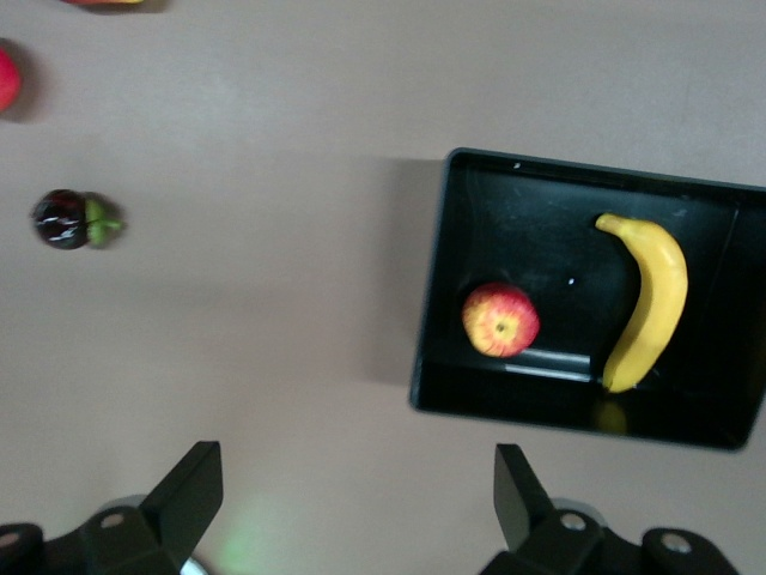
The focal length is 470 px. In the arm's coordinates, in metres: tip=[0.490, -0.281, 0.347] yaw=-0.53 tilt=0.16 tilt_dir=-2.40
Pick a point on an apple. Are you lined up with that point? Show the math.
Apple: at (500, 322)
Where the gripper would land: (392, 272)
Gap right in the image ≈ 0.106 m
Gap up in the image ≈ -0.037 m
Image right, in the arm's axes = (cos(yaw), sin(yaw)) = (cos(-0.53), sin(-0.53)) = (0.863, -0.506)
Image up, in the arm's axes = (-sin(yaw), cos(yaw)) = (0.506, 0.863)
Move = gap right × image right + gap up × image up = 0.106 × (0.863, -0.506) + (-0.037) × (0.506, 0.863) = (0.073, -0.086) m
New position = tip + move = (0.490, -0.281) + (0.073, -0.086) = (0.563, -0.367) m
Distance to move = √(0.073² + (-0.086)²) = 0.113 m
Lined up (within 0.02 m)? 0.113 ≥ 0.02, so no
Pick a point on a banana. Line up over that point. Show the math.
Banana: at (658, 254)
Where the gripper would land: (392, 272)
Gap right in the image ≈ 0.262 m
Gap up in the image ≈ 0.023 m
Image right, in the arm's axes = (cos(yaw), sin(yaw)) = (cos(-0.53), sin(-0.53)) = (0.863, -0.506)
Image up, in the arm's axes = (-sin(yaw), cos(yaw)) = (0.506, 0.863)
Move = gap right × image right + gap up × image up = 0.262 × (0.863, -0.506) + 0.023 × (0.506, 0.863) = (0.238, -0.113) m
New position = tip + move = (0.490, -0.281) + (0.238, -0.113) = (0.728, -0.394) m
Distance to move = √(0.238² + (-0.113)²) = 0.263 m
Already lined up (within 0.02 m)? 0.263 ≥ 0.02, so no
